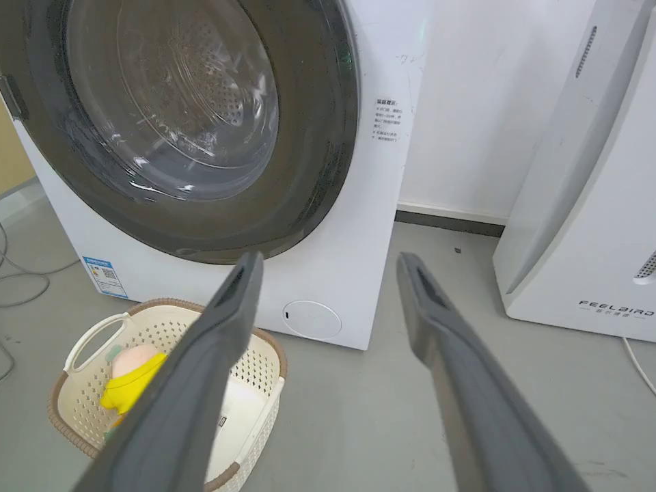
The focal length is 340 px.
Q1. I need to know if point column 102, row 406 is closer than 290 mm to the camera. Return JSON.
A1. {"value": false}

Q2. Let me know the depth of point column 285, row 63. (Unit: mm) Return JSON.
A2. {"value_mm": 340}

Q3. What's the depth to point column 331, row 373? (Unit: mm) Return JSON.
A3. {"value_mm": 653}

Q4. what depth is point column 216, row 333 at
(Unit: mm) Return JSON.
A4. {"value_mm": 80}

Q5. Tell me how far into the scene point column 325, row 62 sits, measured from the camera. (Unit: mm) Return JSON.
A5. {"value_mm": 318}

